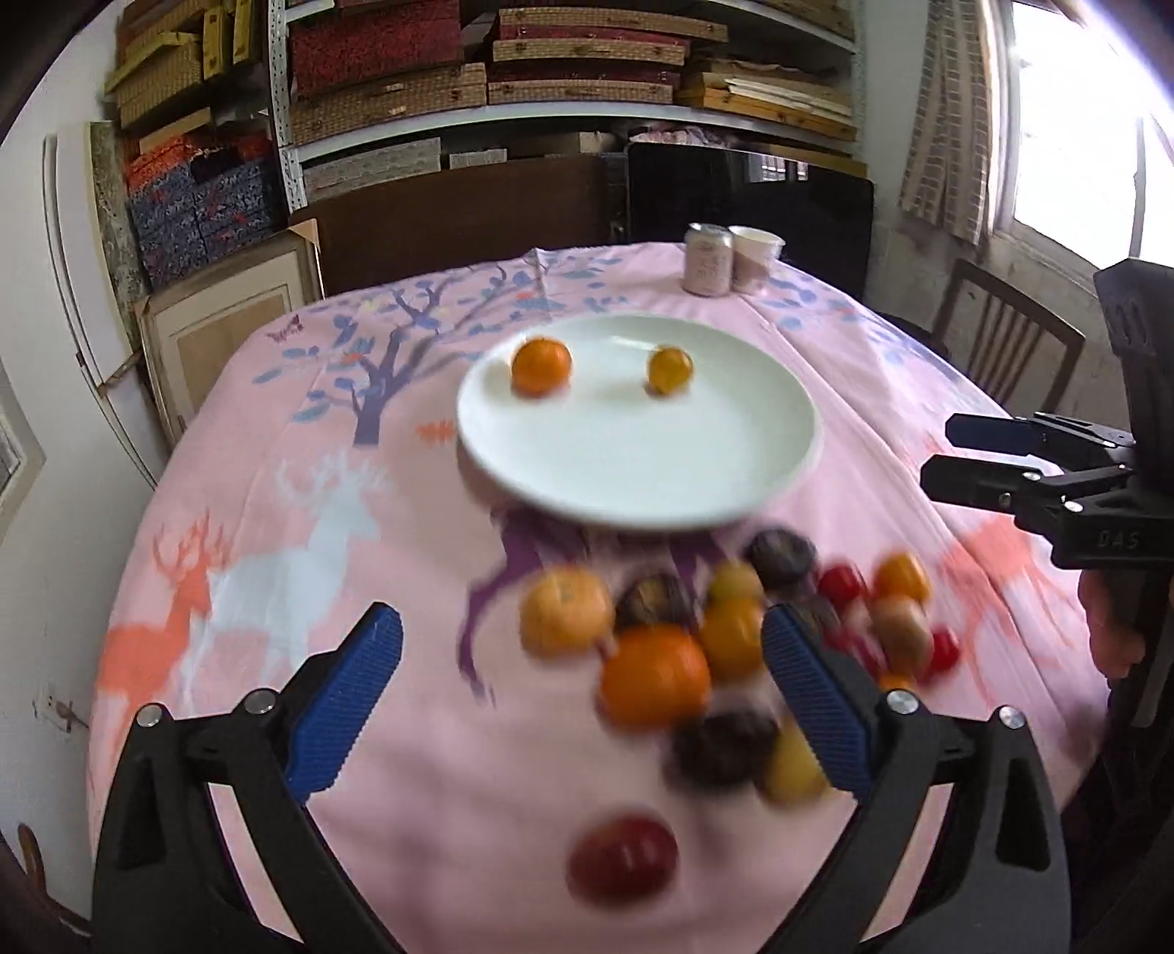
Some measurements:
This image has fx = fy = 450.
would the orange at pixel [540, 369] be more than 0.9 inches across Yes.
How far does the orange at pixel [540, 369] lie from the point of view of this shot? Tell me briefly. Close to 12.9 inches.
the depth at the white oval plate? Tell me briefly. Estimated at 12.0 inches.
